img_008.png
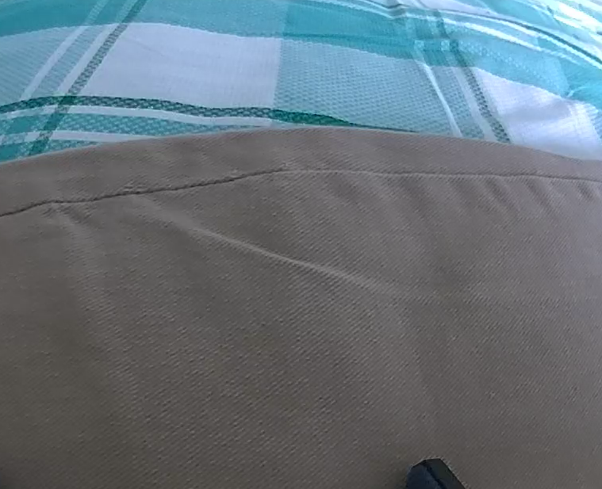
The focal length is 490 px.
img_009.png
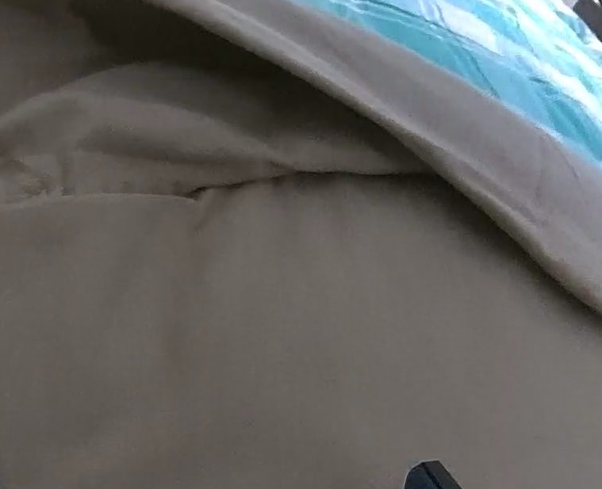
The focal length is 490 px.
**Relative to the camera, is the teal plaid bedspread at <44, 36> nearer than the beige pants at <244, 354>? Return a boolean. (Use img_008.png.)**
false

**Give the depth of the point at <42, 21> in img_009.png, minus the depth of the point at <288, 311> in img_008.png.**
4.3 centimeters

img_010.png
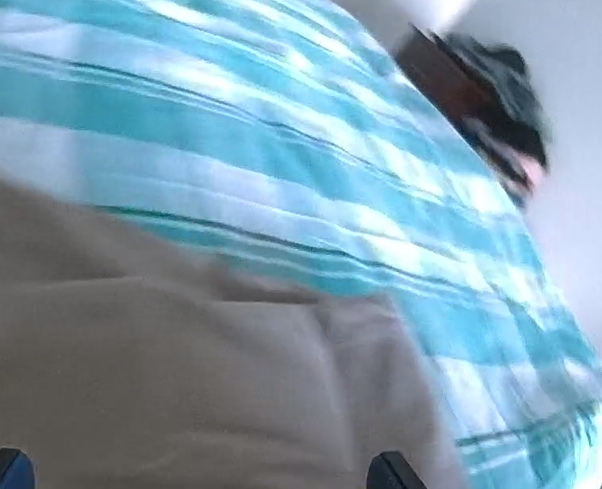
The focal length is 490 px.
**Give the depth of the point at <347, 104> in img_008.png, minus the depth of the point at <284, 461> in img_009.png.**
8.2 centimeters

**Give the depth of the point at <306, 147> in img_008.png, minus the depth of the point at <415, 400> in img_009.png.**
2.3 centimeters

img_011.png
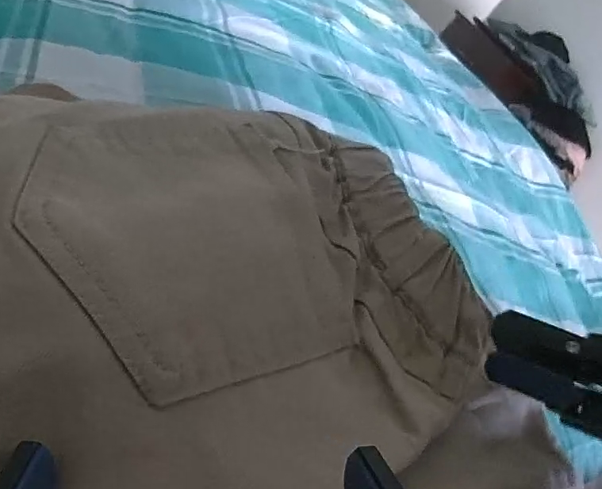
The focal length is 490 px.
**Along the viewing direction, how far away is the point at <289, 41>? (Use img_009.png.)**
17.5 centimeters

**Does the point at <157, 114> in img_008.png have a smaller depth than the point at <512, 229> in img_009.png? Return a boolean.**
true

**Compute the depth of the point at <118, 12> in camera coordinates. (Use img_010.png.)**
46.2 centimeters

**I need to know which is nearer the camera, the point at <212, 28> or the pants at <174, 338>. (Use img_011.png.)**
the pants at <174, 338>

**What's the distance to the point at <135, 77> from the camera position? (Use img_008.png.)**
18.7 centimeters

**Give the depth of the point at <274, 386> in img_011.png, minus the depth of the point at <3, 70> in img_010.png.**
-14.7 centimeters

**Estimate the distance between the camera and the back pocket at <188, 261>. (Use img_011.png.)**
16.3 centimeters

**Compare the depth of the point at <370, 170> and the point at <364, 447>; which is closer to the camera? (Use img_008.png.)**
the point at <364, 447>

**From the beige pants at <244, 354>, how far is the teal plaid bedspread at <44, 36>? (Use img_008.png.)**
21.1 centimeters

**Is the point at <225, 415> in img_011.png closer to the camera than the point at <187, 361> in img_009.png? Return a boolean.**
false

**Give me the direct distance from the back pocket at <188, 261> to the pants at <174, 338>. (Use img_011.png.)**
3.2 centimeters

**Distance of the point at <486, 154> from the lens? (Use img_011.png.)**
67.7 centimeters

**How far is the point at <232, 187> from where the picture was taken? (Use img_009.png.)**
16.1 centimeters

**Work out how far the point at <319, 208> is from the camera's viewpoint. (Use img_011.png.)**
23.2 centimeters

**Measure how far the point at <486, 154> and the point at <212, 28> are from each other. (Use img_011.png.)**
43.8 centimeters

